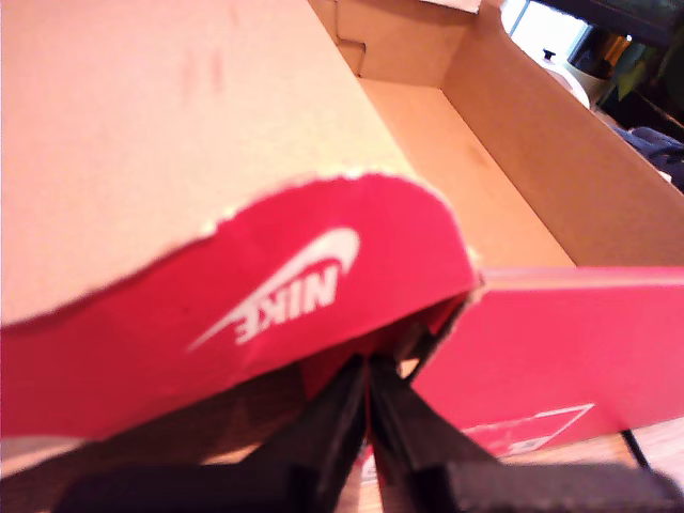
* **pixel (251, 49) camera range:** 16.5 cm.
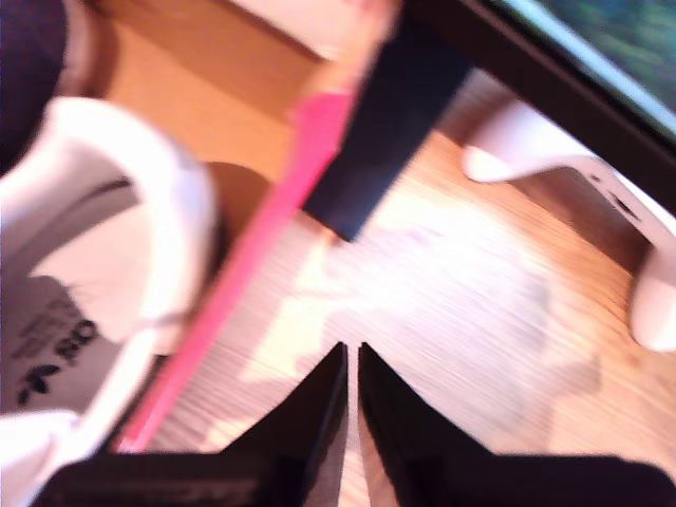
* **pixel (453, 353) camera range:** 24.3 cm.
